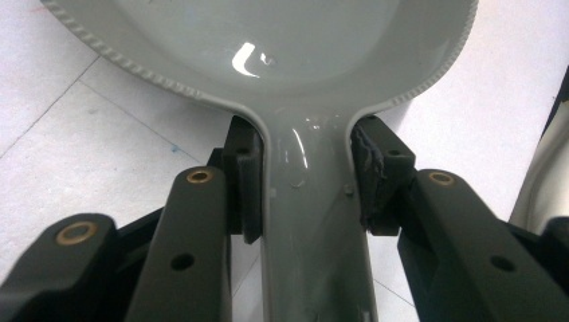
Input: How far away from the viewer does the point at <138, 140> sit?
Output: 10.9 cm
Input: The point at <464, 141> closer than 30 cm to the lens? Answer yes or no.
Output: Yes
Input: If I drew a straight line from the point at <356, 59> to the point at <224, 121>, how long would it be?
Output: 6.5 cm
